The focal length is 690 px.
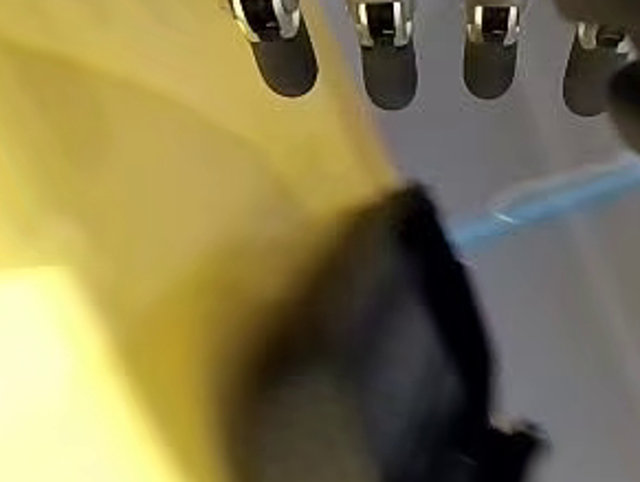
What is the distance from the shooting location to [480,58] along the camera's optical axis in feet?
0.561

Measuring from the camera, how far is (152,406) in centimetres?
16.8

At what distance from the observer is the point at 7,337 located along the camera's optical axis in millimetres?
145

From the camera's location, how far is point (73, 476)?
0.477 feet

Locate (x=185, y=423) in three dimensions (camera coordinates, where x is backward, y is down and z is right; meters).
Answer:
(-0.174, 0.044, -0.032)

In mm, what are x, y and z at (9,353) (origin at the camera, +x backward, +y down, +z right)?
(-145, 22, -59)

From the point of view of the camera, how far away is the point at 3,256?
0.151 m

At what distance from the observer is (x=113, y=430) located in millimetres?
156

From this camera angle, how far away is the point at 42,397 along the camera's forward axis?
0.146m

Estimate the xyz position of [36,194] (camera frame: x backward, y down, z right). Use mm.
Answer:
(-165, -10, -62)

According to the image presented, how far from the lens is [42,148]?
0.562 ft

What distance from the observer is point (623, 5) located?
0.181ft
